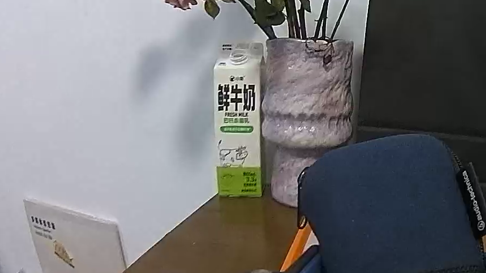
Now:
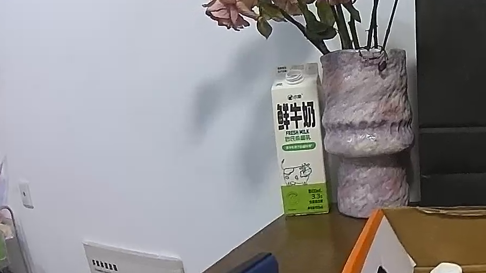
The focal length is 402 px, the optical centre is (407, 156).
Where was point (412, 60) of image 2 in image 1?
[359, 52]
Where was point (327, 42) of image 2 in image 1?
[274, 27]
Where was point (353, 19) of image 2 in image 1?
[303, 8]
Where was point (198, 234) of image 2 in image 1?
[135, 200]
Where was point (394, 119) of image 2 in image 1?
[333, 113]
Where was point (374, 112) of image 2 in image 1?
[314, 105]
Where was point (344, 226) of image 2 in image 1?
[276, 212]
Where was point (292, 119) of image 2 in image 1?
[232, 101]
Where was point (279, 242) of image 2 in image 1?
[211, 229]
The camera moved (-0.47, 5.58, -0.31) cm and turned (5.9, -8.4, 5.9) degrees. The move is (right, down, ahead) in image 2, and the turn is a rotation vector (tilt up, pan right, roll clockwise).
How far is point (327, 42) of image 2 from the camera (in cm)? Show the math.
Same point in image 1: (274, 27)
Lens distortion: too large to triangulate
Depth ≈ 58.8 cm
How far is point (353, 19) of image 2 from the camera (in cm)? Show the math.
Same point in image 1: (303, 8)
Lens distortion: too large to triangulate
Depth ≈ 51.4 cm
